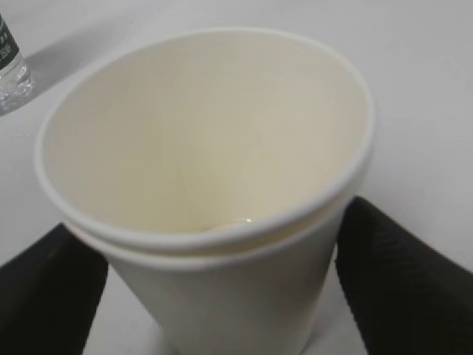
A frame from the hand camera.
Prompt: Please give the horizontal and the vertical move that line up the jaws with the cup located at (208, 163).
Response: Left: 4 mm, then up: 8 mm

Prompt: How much distance separates the camera from the cup located at (208, 163)?
Response: Approx. 140 mm

